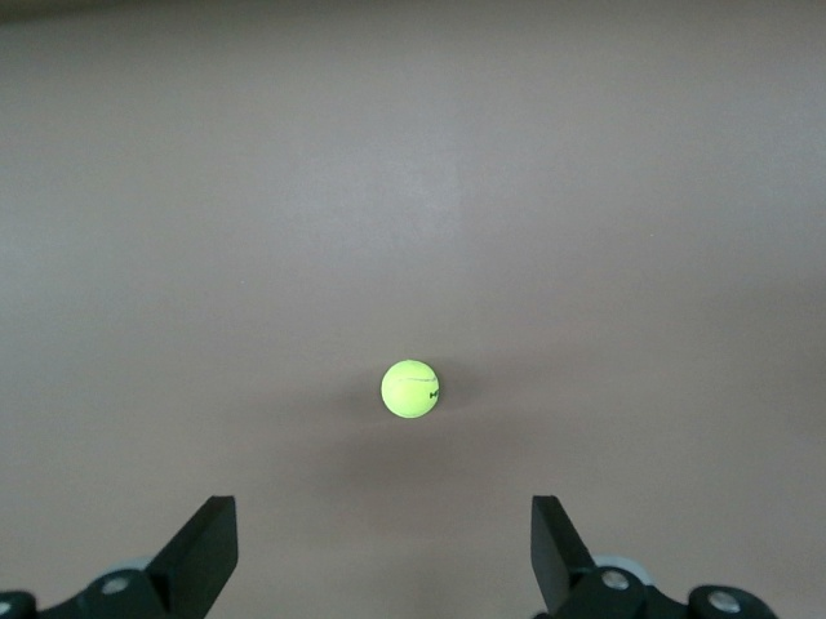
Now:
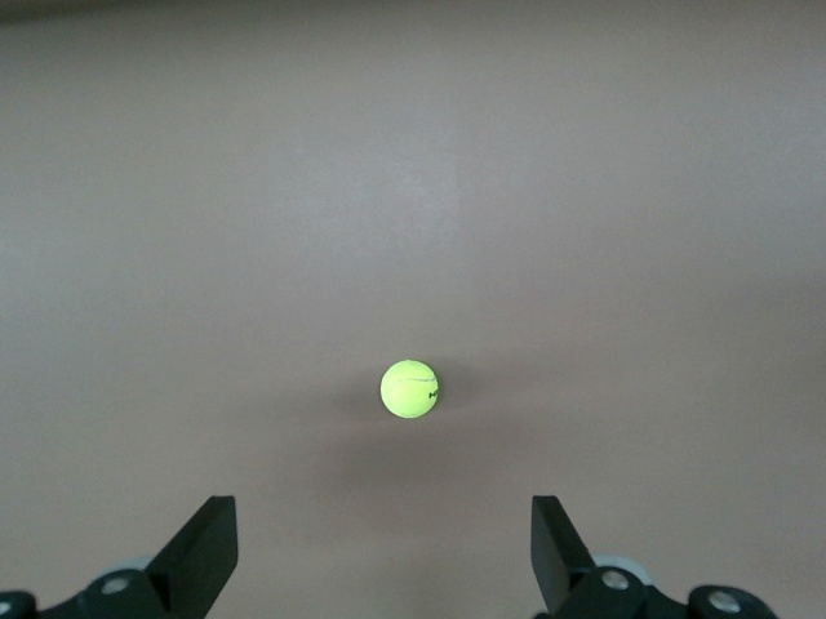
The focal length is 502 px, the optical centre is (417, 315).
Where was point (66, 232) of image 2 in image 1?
[67, 232]
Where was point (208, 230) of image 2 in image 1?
[209, 229]
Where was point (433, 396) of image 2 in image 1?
[433, 396]
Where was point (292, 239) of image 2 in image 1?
[293, 239]
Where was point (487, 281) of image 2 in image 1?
[488, 281]
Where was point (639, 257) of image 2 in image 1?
[640, 257]
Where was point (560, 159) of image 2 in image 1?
[561, 159]
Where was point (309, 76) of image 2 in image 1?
[310, 76]
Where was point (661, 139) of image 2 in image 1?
[662, 140]
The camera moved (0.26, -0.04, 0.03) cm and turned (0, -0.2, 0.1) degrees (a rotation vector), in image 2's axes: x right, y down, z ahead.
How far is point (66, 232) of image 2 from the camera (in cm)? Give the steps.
In image 1: (67, 232)
Lens distortion: small
Without the rotation = (67, 232) rotated by (0, 0.2, -0.1) degrees = (69, 233)
Shift in x = 69 − 66 = 3 px, too small to triangulate
Depth by eye ≈ 58.5 cm
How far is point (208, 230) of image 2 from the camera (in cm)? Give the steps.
In image 1: (209, 229)
Lens distortion: small
Without the rotation = (209, 229) rotated by (0, 0.2, -0.1) degrees = (211, 229)
Shift in x = 211 − 208 = 3 px, too small to triangulate
Depth by eye ≈ 58.7 cm
